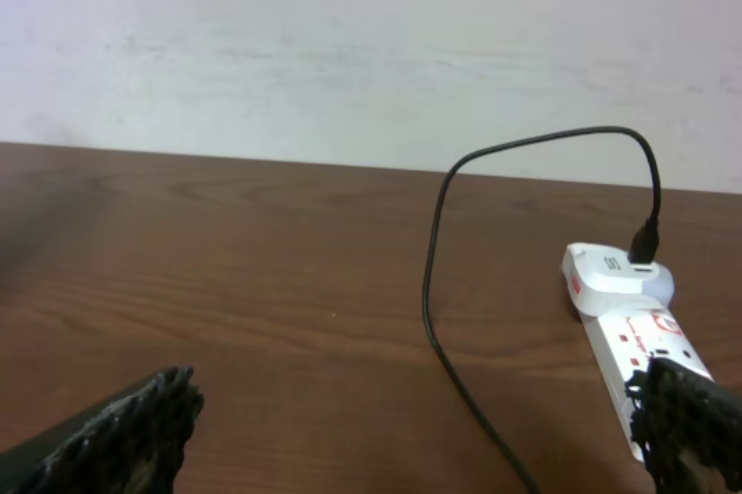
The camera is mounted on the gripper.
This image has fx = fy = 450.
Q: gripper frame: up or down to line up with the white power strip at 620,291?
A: Down.
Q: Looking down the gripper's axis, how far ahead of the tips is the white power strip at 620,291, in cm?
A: Approx. 20.6 cm.
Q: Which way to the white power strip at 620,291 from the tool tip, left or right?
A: Right.
